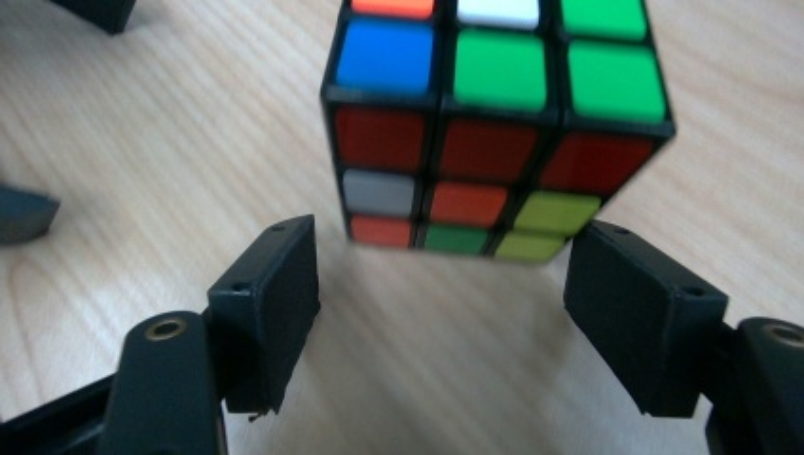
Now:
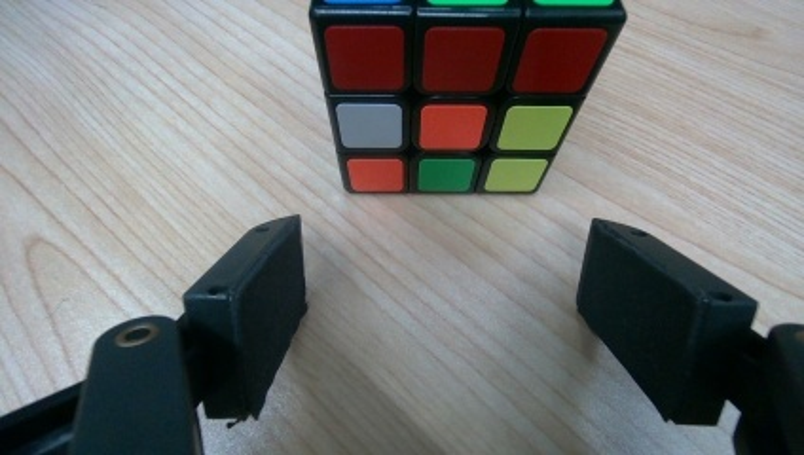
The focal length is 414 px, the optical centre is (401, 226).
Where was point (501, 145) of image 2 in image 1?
[518, 223]
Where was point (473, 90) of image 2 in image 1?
[495, 177]
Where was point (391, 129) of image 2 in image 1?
[401, 200]
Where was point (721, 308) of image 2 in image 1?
on the gripper
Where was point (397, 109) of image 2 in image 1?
[409, 184]
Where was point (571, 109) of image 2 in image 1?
[600, 200]
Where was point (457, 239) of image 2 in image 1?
[459, 307]
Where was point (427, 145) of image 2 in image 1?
[439, 216]
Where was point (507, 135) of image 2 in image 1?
[525, 216]
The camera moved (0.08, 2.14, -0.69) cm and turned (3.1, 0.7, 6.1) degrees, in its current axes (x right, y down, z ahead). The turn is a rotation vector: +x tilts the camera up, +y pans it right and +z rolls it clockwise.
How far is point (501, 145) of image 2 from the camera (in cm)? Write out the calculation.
Match in image 1: (518, 223)
Lens distortion: small
Corrected for the turn = (518, 223) rotated by (-3.1, -0.7, -6.1) degrees = (513, 233)
Shift in y = 233 − 145 = 88 px
Pixels from centre = 233 − 226 = 7 px
Depth = (focal length × move down − pixels from centre × move ahead) / shift = (414 × 2.14 − 7 × (-0.69)) / 88 = (885.96 − (-4.83)) / 88 = 890.79 / 88 = 10.1 cm
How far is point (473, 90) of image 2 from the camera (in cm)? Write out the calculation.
Match in image 1: (495, 177)
Lens distortion: small
Corrected for the turn = (495, 177) rotated by (-3.1, -0.7, -6.1) degrees = (485, 190)
Shift in y = 190 − 90 = 100 px
Pixels from centre = 190 − 226 = -36 px
Depth = (focal length × move down − pixels from centre × move ahead) / shift = (414 × 2.14 − (-36) × (-0.69)) / 100 = (885.96 − 24.84) / 100 = 861.12 / 100 = 8.6 cm
